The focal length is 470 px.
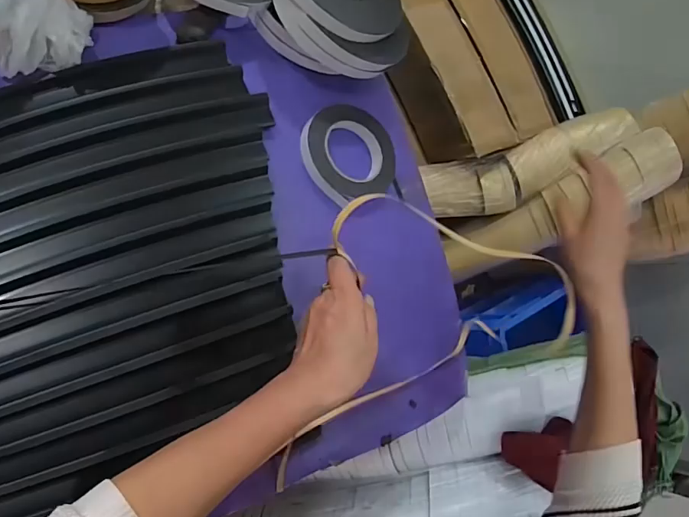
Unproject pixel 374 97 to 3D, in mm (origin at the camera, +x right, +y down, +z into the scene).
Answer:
(54, -221, 632)

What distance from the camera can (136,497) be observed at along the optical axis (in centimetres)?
22.8

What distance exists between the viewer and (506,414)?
819 mm

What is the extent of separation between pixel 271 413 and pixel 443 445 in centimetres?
68.6

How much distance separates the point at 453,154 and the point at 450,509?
0.836 m

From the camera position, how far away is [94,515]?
206 mm

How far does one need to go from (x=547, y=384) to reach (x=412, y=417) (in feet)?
1.214

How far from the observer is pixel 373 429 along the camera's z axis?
576 mm

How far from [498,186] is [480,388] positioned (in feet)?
1.841

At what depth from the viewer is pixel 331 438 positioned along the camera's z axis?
0.549 meters

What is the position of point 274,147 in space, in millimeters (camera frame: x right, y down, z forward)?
(-73, -127, 529)

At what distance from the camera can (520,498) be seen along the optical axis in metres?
0.812

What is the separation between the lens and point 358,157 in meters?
0.592

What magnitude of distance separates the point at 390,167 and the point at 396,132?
78mm

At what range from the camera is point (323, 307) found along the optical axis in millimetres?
344

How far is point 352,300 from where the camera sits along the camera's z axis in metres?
0.342

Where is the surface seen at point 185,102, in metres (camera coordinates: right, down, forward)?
(-0.157, -0.173, 0.470)

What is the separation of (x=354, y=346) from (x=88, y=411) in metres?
0.265
